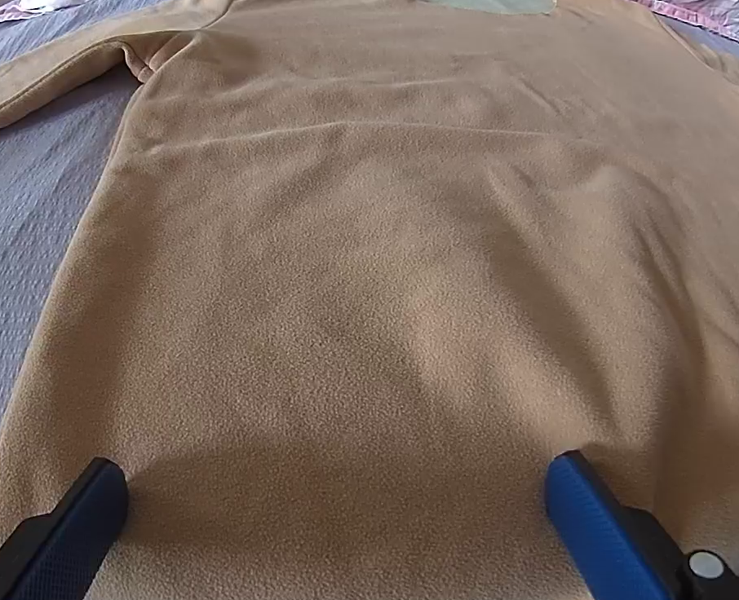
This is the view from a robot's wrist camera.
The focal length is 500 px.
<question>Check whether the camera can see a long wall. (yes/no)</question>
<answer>No.</answer>
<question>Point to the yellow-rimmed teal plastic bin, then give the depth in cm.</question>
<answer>I don't see any yellow-rimmed teal plastic bin in this image.</answer>
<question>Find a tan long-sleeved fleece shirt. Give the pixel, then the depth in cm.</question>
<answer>[420, 244], 15.4 centimetres</answer>
